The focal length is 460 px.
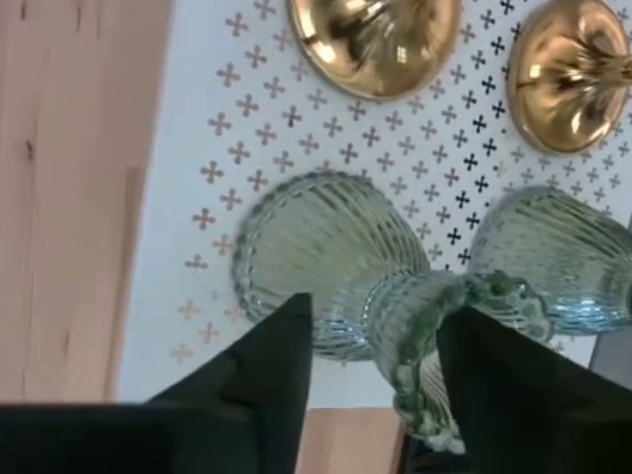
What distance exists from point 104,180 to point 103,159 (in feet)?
0.042

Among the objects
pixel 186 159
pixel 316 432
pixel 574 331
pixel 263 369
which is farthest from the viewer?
pixel 316 432

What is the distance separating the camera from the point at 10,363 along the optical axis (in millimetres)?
286

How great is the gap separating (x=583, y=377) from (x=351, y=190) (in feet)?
0.343

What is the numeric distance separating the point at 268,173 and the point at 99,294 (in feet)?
0.634

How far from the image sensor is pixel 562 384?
0.203 ft

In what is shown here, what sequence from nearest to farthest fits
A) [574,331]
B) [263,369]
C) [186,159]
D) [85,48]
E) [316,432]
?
[263,369] → [186,159] → [574,331] → [85,48] → [316,432]

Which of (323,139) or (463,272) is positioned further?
(463,272)

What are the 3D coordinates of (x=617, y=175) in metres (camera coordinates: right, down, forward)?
(0.146, -0.030, 0.215)

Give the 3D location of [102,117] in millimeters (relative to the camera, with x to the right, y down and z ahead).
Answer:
(-128, -71, 276)

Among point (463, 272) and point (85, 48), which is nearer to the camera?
point (463, 272)

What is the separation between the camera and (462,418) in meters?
0.084

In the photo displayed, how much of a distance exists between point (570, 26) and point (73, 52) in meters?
0.257

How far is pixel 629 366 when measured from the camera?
1.646 m

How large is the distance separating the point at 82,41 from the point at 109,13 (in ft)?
0.074

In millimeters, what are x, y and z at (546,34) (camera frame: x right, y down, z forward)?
(93, -82, 179)

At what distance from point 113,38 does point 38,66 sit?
0.044 metres

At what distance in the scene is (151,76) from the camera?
28.0 centimetres

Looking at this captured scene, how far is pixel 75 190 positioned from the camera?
27.9cm

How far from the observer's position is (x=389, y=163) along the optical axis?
6.78 inches

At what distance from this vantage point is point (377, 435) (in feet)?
1.299

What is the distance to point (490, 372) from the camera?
0.072m

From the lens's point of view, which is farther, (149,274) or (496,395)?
(149,274)
